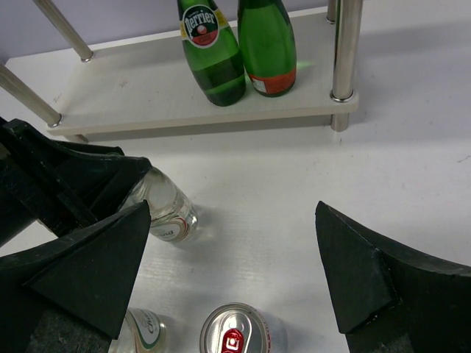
How far is the bottle at 211,49 beyond where the jaws currently end, along the gripper axis? I need it in mm. -> Close to 240 mm.
For alignment with the bottle at 211,49, is a rightward move of the end effector required? Return a boolean. -> false
The can at 234,329 within 300 mm of the fingers' ends? Return a boolean. -> true
